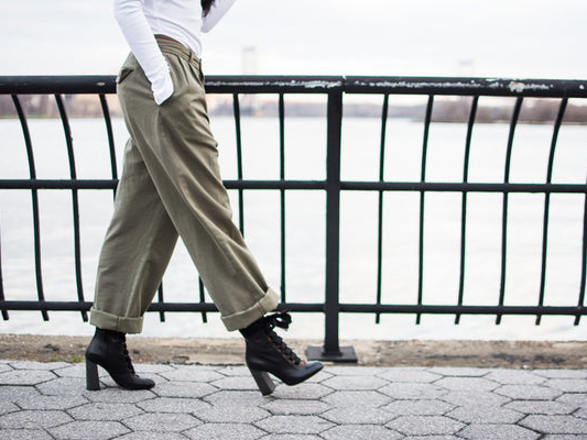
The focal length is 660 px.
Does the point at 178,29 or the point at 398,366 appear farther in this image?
the point at 398,366

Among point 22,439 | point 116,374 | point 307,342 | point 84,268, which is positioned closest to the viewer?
point 22,439

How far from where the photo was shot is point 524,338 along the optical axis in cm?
424

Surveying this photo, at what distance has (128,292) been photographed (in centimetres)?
268

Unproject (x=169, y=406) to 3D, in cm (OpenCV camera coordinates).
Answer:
(-49, 73, 261)

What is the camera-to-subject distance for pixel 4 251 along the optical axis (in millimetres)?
6481

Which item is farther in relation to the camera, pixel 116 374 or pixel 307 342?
pixel 307 342

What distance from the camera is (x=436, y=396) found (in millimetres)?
2762

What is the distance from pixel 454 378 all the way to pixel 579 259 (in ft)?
15.1

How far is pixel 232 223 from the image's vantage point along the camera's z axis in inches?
101

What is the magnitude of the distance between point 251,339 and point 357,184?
3.25 ft

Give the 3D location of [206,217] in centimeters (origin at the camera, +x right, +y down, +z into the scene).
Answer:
(-33, -1, 250)

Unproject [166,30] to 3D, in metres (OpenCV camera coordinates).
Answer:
(-0.47, -0.70, 2.47)

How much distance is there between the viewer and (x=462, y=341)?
3669mm

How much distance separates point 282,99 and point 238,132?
282 millimetres

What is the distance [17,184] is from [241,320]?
1496 millimetres

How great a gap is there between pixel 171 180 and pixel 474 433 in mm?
1439

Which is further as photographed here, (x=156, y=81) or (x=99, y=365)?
(x=99, y=365)

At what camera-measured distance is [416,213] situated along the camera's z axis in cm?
1105

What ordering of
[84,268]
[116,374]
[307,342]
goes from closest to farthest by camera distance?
[116,374] < [307,342] < [84,268]

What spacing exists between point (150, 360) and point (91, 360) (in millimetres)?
565

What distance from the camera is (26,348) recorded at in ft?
11.2

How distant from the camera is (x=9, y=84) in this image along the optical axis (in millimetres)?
3078
